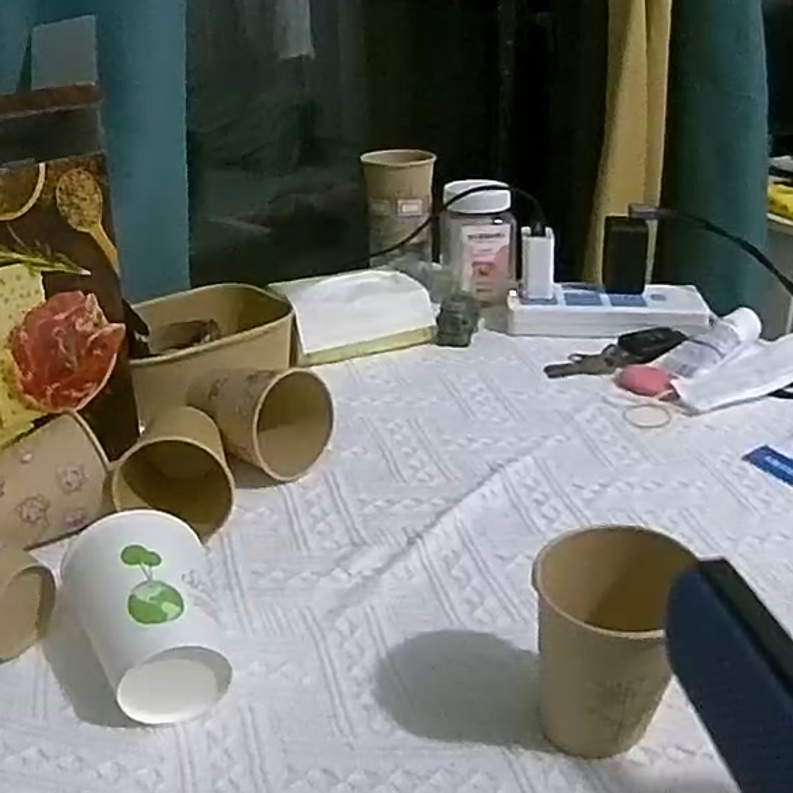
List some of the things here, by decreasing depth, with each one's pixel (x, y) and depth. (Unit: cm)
- brown paper cup: [398, 182], 80.7 cm
- white plastic bottle: [739, 329], 66.2 cm
- brown paper cup: [280, 422], 57.9 cm
- brown paper cup: [178, 467], 49.1 cm
- white paper cup: [131, 577], 35.9 cm
- brown paper cup: [604, 672], 28.8 cm

